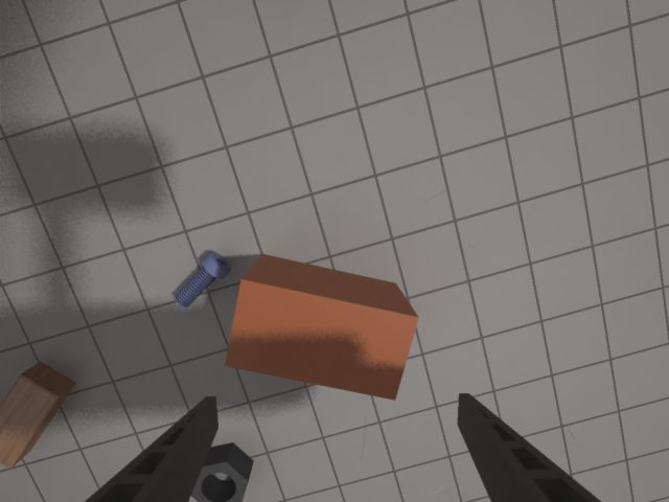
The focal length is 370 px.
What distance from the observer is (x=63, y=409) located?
0.23 meters

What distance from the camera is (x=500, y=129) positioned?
20.6cm

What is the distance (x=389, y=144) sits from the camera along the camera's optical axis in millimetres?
206

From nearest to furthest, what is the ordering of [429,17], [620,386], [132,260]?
[429,17]
[132,260]
[620,386]

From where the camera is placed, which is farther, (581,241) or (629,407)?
(629,407)

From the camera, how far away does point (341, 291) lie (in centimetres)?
17.8

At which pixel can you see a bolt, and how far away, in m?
(203, 278), 0.207 m

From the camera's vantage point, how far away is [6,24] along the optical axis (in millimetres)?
191

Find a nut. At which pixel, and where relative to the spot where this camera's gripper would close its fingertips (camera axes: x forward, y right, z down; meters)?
(226, 463), offset (0.070, -0.065, 0.061)

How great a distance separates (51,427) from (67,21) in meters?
0.23

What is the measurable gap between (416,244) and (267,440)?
0.16m

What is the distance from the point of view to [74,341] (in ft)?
0.73

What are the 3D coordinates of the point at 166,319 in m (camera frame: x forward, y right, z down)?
(0.222, -0.100, 0.041)

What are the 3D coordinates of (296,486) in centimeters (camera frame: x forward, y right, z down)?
(24.6, -2.5, 15.5)

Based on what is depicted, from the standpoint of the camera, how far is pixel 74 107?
199mm

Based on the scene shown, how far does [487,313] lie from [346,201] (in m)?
0.11

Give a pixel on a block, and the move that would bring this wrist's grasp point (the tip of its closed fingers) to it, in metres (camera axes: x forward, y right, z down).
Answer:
(321, 327), offset (0.014, -0.007, -0.031)

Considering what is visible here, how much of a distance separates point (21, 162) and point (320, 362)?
0.639ft

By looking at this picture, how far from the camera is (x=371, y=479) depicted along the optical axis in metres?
0.25

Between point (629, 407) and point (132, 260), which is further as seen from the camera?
point (629, 407)
